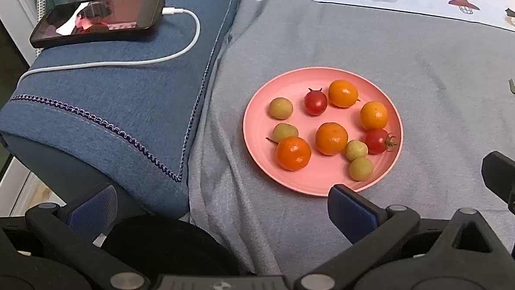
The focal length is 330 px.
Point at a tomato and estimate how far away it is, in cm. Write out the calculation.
Location: (292, 154)
Endpoints: (275, 153), (310, 153)
Size in pixels = 310 - 275 = 35 px
Real size ≈ 4.0 cm
Distance = focal length · real size / size in pixels = 330 · 4.0 / 35 = 37.7 cm
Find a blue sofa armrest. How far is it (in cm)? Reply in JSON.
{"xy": [125, 124], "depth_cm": 28.0}
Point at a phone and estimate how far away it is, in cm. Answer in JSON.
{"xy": [132, 16], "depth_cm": 33.5}
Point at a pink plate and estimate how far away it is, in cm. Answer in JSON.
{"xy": [324, 171], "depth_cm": 35.6}
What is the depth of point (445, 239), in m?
0.067
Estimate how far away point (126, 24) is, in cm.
32.7
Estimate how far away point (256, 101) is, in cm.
41.6
